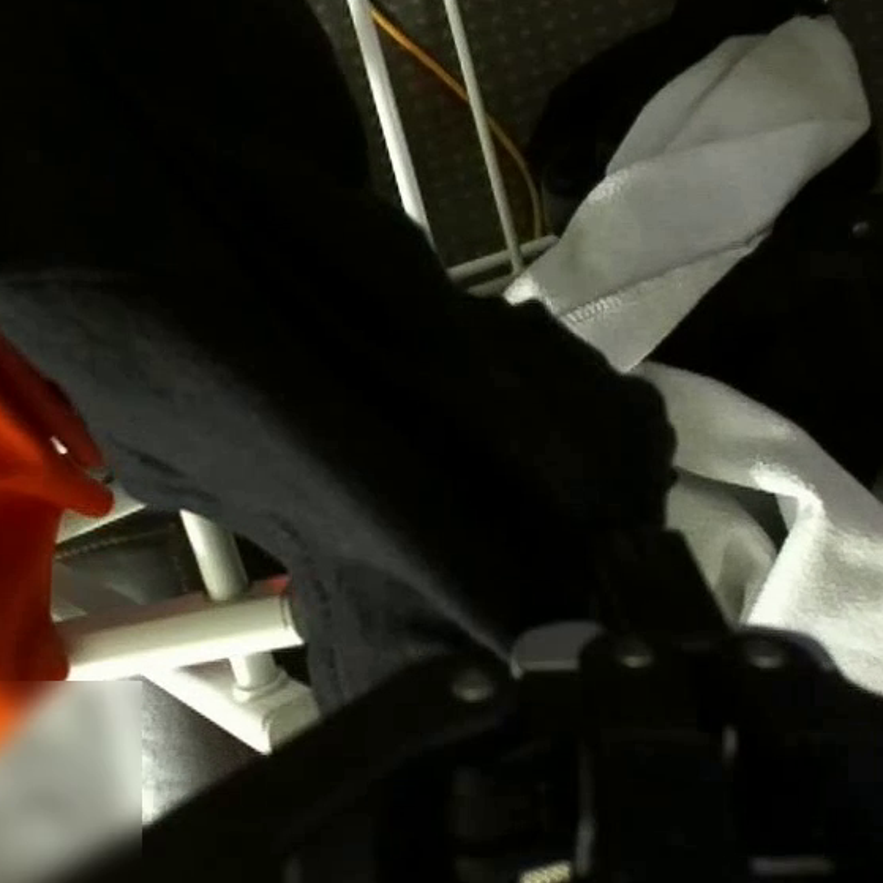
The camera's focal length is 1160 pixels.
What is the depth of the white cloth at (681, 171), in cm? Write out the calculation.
Physical span ≈ 9.3 cm
Opposite edges: (633, 125), (756, 244)
Span in the image = √((756 − 633)² + (244 − 125)²) = 171 px
Depth = focal length × physical span / span in the image = 1160 × 9.3 / 171 = 63.1 cm
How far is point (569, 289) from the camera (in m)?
0.569
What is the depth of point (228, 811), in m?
0.100
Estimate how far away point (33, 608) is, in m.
0.274
